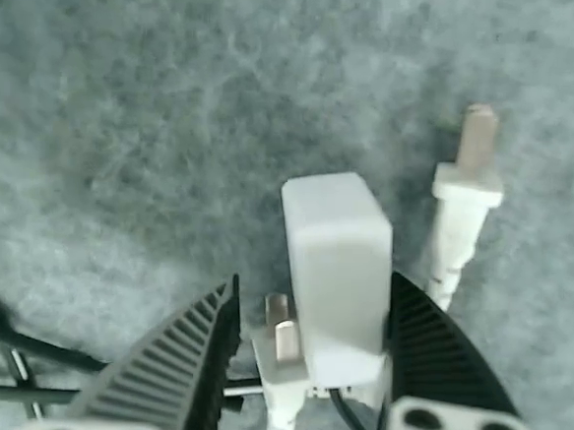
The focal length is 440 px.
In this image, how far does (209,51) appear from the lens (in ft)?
0.342

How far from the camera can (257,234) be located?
0.411ft

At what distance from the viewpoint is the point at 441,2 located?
10.3 cm

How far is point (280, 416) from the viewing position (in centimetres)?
13.1

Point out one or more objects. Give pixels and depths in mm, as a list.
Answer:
- grey table [121,125]: 111 mm

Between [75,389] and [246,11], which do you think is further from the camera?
[75,389]

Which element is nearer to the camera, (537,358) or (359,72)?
(359,72)

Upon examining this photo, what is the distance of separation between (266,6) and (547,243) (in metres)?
0.103

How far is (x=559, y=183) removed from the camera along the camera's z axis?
0.123 meters

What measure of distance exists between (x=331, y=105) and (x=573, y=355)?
0.120 metres

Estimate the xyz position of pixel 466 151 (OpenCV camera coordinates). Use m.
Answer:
(0.043, -0.015, 0.107)

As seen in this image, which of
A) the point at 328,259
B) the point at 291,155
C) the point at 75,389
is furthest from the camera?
the point at 75,389

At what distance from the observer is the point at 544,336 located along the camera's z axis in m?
0.146

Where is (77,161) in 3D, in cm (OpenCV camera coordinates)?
(-5.4, -1.4, 11.4)

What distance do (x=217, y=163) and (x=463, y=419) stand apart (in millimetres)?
79

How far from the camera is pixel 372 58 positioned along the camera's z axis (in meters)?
0.107

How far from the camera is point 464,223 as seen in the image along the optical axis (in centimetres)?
10.3

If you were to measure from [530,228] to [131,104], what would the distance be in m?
0.114
